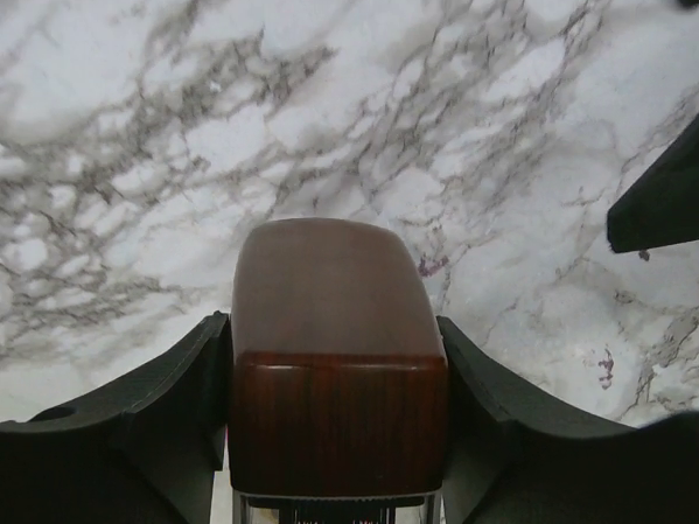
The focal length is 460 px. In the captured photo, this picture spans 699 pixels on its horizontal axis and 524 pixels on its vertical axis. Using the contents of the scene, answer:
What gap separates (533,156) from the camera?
0.318 metres

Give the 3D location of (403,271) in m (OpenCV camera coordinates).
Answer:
(0.016, 0.003, 0.138)

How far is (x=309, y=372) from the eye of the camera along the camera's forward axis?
0.329ft

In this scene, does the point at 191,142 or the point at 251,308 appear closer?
the point at 251,308

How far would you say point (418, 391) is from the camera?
10.2cm

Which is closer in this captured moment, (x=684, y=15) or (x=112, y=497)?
(x=112, y=497)

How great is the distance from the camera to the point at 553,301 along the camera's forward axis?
30.3 centimetres

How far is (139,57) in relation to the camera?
335 mm

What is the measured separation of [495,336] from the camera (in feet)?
0.985

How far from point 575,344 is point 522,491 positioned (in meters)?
0.270

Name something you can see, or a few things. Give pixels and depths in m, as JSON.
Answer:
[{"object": "brown metronome", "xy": [333, 371], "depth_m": 0.101}]

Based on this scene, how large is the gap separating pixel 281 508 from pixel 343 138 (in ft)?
0.860

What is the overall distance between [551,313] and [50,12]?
421 millimetres

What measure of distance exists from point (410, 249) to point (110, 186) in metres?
0.214

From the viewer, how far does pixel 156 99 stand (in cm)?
33.0

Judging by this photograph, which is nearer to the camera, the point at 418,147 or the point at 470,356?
the point at 470,356

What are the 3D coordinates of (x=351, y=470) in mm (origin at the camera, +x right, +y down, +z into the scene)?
(1, 47, 101)

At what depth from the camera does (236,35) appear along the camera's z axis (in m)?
0.336
